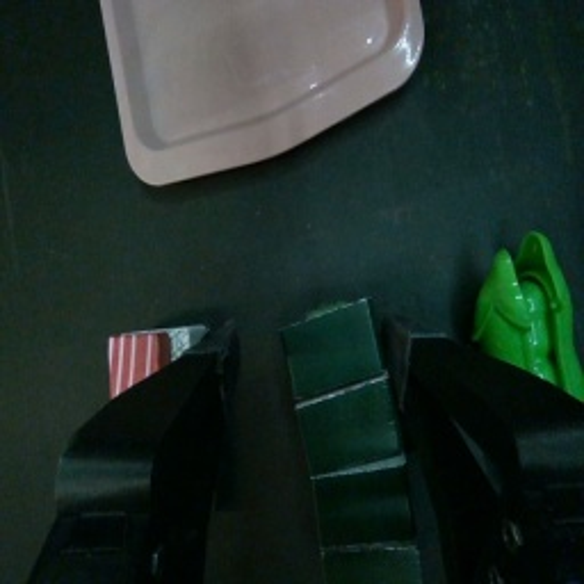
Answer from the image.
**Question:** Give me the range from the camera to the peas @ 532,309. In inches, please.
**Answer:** Depth: 5.5in.

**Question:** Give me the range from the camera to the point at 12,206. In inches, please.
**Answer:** Depth: 8.0in.

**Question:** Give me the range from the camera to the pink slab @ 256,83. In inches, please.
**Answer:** Depth: 7.0in.

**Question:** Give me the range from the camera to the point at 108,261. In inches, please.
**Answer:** Depth: 7.5in.

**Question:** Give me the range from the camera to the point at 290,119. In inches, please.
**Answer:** Depth: 6.6in.

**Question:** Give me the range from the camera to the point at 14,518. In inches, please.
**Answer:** Depth: 7.5in.

